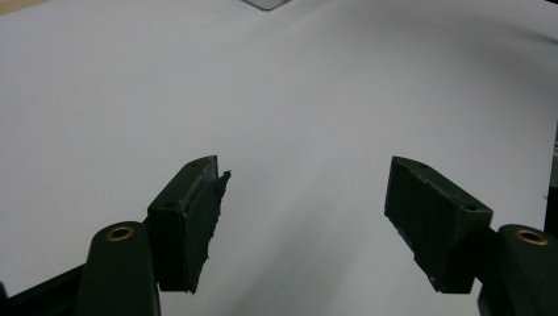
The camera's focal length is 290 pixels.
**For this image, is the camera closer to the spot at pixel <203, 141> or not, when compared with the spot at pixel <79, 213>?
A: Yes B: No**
B

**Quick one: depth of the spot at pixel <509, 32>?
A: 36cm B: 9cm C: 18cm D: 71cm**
A

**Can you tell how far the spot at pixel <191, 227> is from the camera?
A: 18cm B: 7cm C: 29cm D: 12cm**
B

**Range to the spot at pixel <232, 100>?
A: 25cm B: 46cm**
A

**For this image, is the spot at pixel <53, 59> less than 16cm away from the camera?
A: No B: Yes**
A

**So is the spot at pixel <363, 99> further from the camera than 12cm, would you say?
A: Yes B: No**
A

